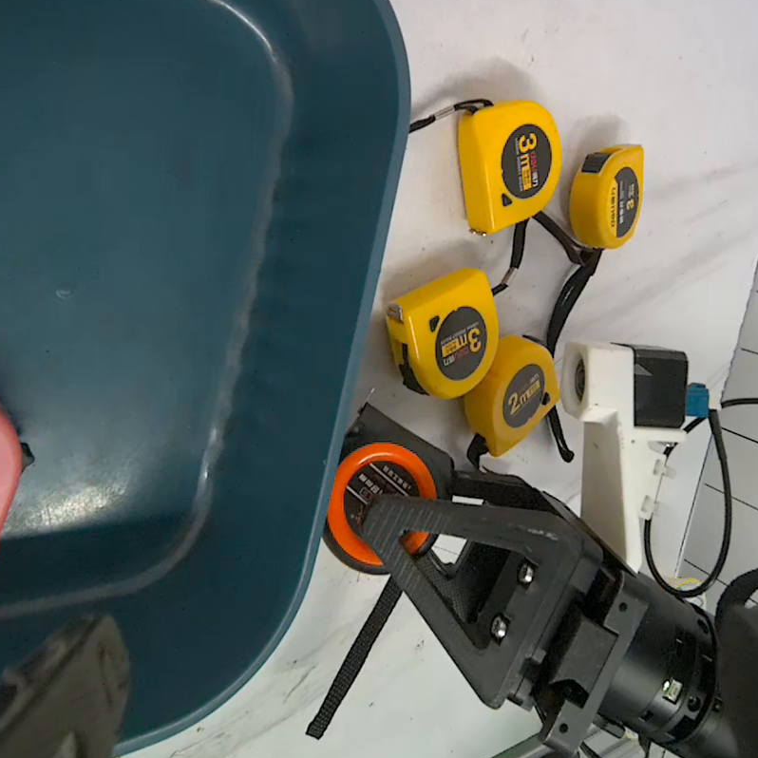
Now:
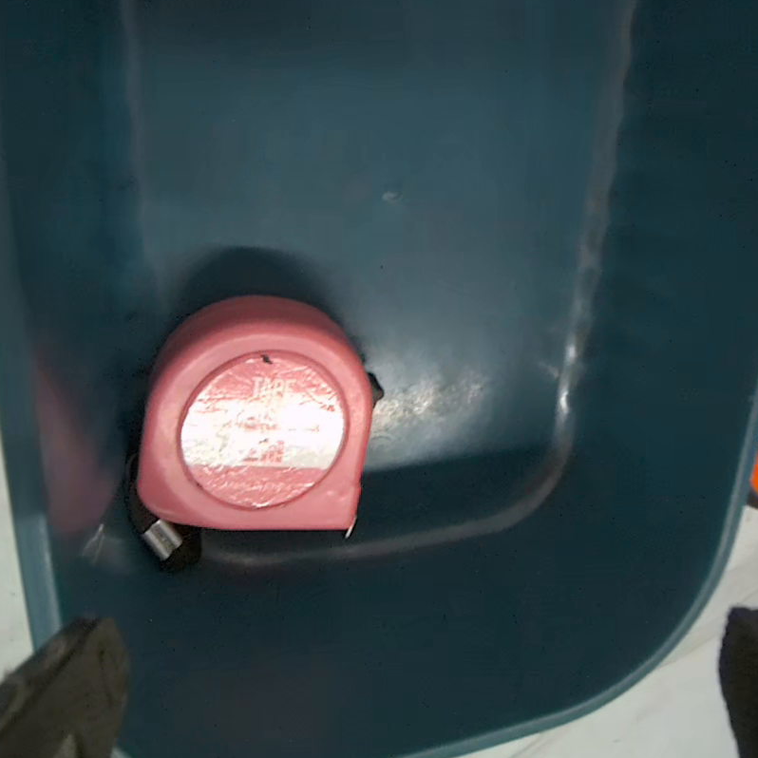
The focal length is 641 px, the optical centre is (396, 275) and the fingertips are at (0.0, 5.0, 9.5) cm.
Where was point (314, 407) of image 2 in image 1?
out of view
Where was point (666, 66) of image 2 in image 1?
[294, 227]
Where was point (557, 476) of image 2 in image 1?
[192, 539]
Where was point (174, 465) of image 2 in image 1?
out of view
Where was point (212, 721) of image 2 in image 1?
out of view
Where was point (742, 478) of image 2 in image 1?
[317, 521]
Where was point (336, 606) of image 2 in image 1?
out of view
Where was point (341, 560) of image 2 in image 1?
out of view
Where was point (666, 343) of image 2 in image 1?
[278, 423]
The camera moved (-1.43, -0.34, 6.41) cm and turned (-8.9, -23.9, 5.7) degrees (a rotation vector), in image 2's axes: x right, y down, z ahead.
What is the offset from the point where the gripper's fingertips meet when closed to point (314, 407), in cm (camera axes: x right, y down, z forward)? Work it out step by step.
In image 1: out of view, so can't triangulate
Estimated depth ≈ 16.6 cm
Right of the camera ≈ -2.1 cm
Down from the camera ≈ 3.2 cm
From the fingertips = (right, down, depth) − fingertips = (-2.1, 3.2, 16.6) − (0.0, 5.0, 9.5) = (-2.1, -1.8, 7.1) cm
Between the fingers? no
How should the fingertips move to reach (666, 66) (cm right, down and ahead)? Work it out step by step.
In image 1: (294, 227)
Lens distortion: small
With the camera's turn undone = (294, 227) rotated by (8.9, 23.9, -5.7) degrees = (557, 119)
Shift in x = 557 − 666 = -109 px
Pixels from centre = 557 − 396 = 161 px
Depth = (focal length × move right − pixels from centre × move ahead) ÷ shift = (641 × (-1.43) − 161 × 6.41) ÷ (-109) = (-916.63 − 1032.01) ÷ (-109) = -1948.64 ÷ (-109) = 17.9 cm
Right of the camera ≈ 7.5 cm
Down from the camera ≈ -5.5 cm
From the fingertips = (right, down, depth) − fingertips = (7.5, -5.5, 17.9) − (0.0, 5.0, 9.5) = (7.5, -10.5, 8.4) cm
Between the fingers? no
